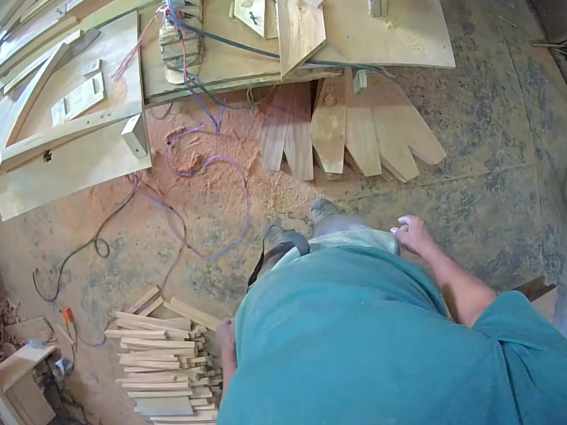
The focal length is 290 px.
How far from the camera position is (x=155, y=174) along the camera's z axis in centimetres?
141.1

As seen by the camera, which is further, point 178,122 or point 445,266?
point 178,122

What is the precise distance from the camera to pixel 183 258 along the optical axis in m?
1.456

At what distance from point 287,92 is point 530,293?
1.957 m

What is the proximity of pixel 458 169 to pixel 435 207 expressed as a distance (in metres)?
0.246

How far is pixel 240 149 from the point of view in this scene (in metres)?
1.367

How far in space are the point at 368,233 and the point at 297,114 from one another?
64.7 centimetres

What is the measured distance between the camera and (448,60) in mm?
534

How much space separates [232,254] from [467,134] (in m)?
1.377

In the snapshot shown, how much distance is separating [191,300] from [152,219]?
473 millimetres

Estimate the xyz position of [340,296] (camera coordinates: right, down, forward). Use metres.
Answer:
(0.063, 0.093, 0.311)

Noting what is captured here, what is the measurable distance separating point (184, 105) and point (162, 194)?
0.468 m

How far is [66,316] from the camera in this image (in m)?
1.571

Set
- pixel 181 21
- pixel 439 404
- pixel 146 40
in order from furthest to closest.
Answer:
1. pixel 146 40
2. pixel 181 21
3. pixel 439 404

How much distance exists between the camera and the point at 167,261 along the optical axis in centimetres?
144.4

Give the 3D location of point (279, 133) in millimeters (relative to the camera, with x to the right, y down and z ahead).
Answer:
(-18, -301, 1094)

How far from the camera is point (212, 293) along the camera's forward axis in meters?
1.454

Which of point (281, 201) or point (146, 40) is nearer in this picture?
point (146, 40)

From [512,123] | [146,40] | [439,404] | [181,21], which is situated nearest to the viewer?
[439,404]

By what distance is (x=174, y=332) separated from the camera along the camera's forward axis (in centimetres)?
138.3

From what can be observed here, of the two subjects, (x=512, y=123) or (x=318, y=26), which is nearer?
(x=318, y=26)

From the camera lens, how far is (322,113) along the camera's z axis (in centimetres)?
88.4

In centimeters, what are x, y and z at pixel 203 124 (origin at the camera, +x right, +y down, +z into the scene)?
(-40.6, -43.7, 138.3)
